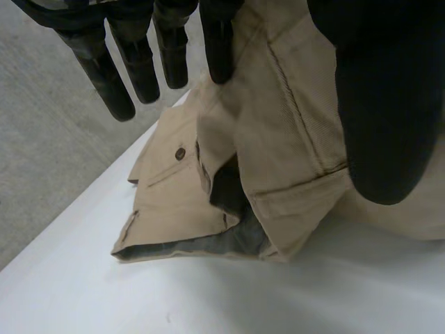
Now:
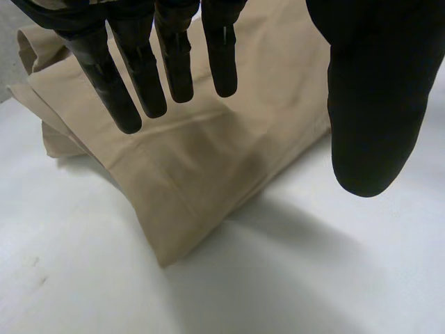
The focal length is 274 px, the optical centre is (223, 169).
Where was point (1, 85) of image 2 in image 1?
[32, 223]
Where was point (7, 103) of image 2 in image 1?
[38, 240]
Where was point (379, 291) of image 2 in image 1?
out of view
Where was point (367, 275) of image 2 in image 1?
out of view
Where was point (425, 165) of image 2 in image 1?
out of view
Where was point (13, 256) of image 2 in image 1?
out of view
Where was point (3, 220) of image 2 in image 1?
out of view
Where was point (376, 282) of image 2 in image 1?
out of view
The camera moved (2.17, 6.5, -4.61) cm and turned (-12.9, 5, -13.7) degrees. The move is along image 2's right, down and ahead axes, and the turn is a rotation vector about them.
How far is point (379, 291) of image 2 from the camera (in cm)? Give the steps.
Match in image 1: out of view, so can't triangulate
Depth by eye ≈ 24.2 cm
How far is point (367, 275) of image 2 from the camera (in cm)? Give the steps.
Match in image 1: out of view, so can't triangulate
Depth by eye ≈ 25.2 cm
